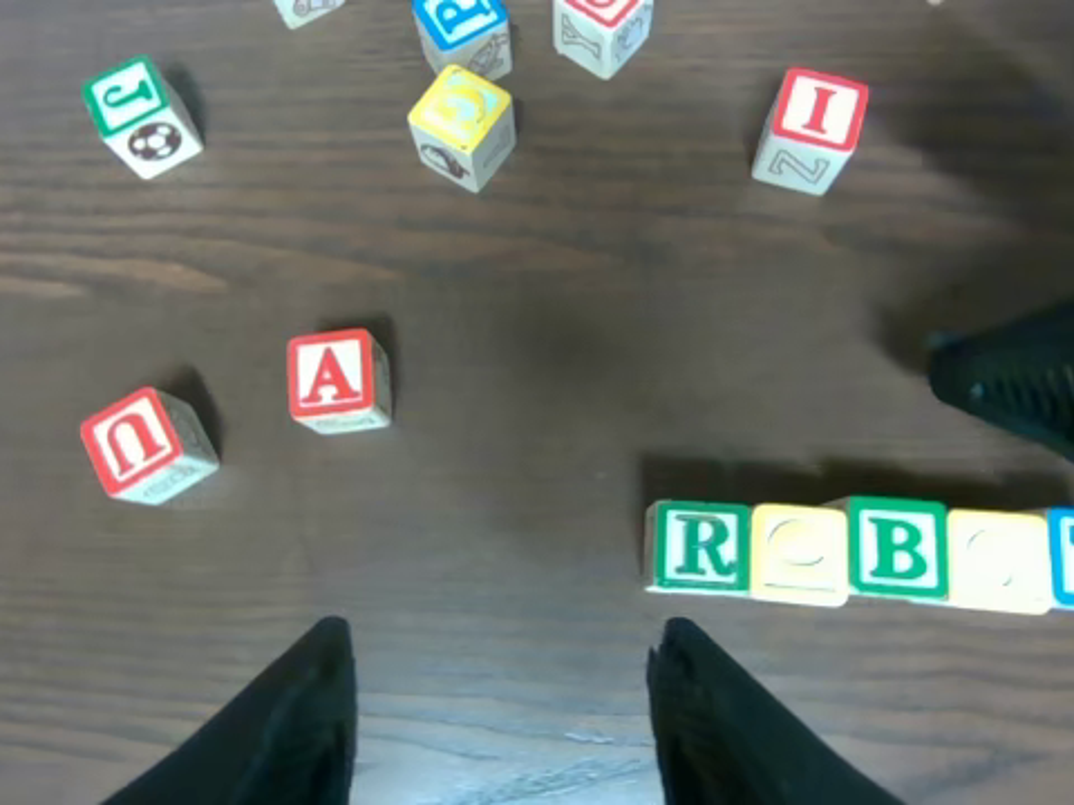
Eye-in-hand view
**will need to grip the yellow cube at 462,124, how wide is it
I need it in millimeters. Leave out the unit.**
40

**Depth to the yellow cube at 462,124, please. I need it in millimeters. Leave out the unit.**
273

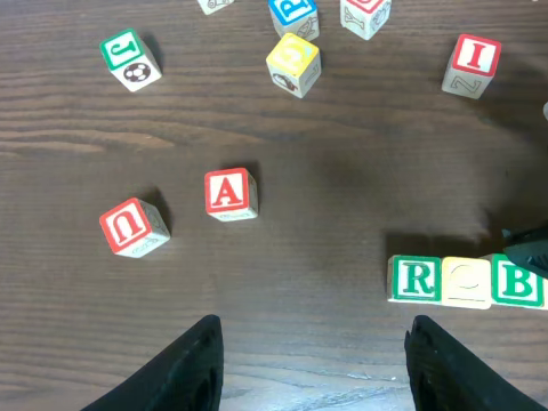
**Depth to the yellow cube at 293,63, please. I need it in millimeters. Leave out the unit.**
273

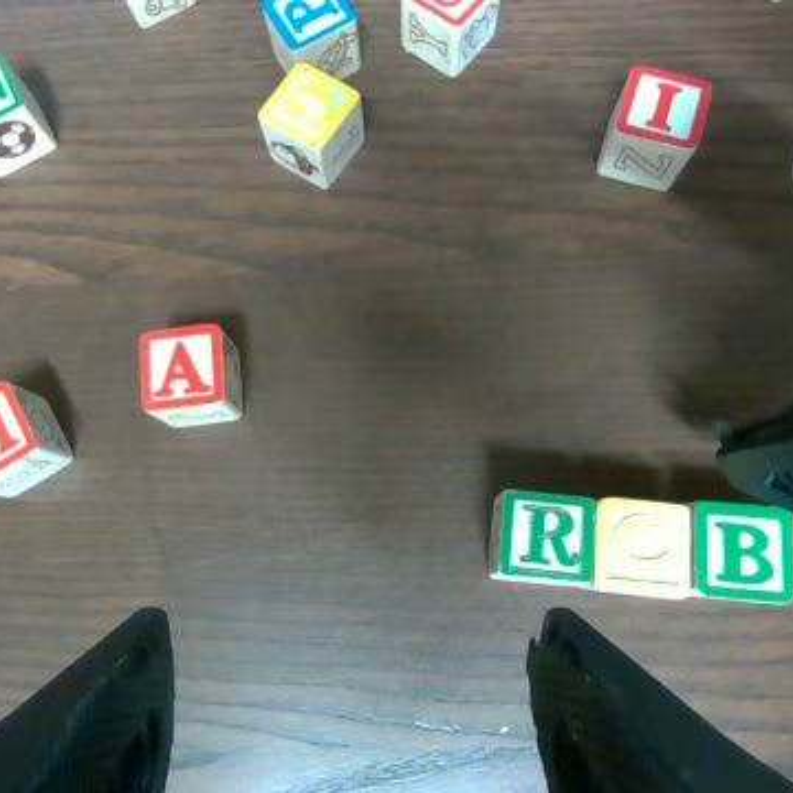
**Depth to the yellow cube at 311,122, please. I need it in millimeters. Leave out the unit.**
273

